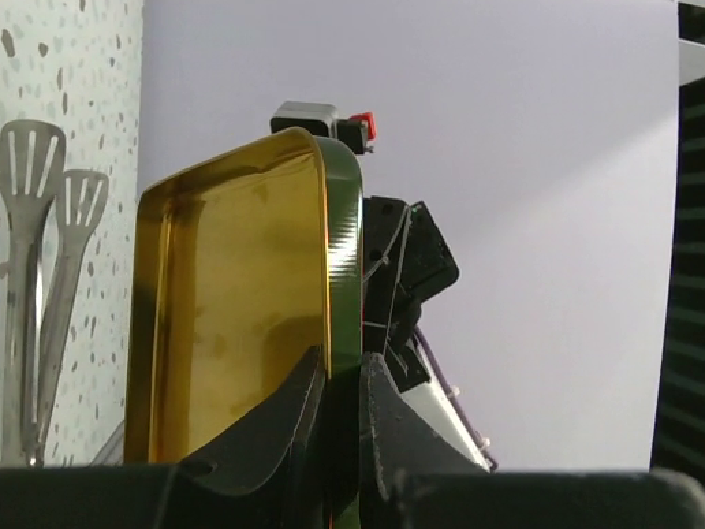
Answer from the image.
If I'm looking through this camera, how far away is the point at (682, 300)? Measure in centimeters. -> 259 cm
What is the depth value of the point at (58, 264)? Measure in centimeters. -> 47 cm
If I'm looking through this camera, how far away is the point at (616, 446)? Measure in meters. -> 0.97 m
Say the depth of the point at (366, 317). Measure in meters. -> 0.32 m
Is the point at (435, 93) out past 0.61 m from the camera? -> Yes
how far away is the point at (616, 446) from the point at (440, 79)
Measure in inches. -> 29 in
